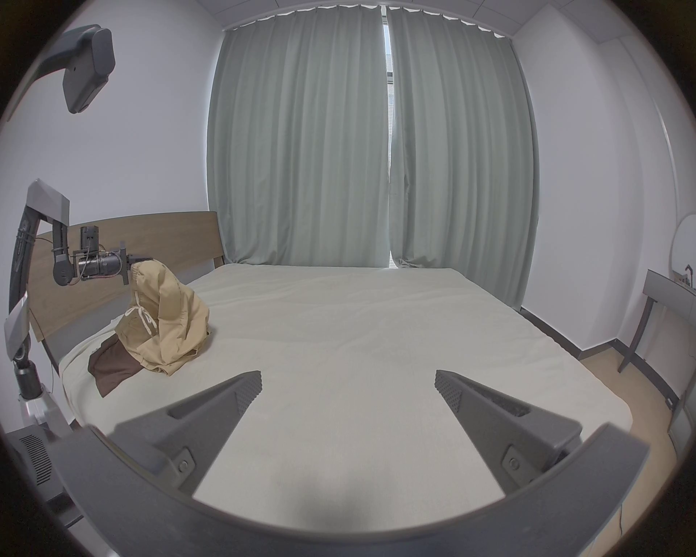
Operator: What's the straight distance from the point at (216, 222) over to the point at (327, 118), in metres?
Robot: Approx. 1.212m.
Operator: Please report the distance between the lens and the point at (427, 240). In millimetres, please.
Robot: Approx. 1359mm.
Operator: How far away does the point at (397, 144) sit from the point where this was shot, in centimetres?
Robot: Approx. 114.8cm.
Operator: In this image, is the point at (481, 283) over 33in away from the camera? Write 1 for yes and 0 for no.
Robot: 1
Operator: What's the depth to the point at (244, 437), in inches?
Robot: Approx. 10.2in.
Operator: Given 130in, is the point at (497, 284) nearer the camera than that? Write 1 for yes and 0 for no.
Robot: 1
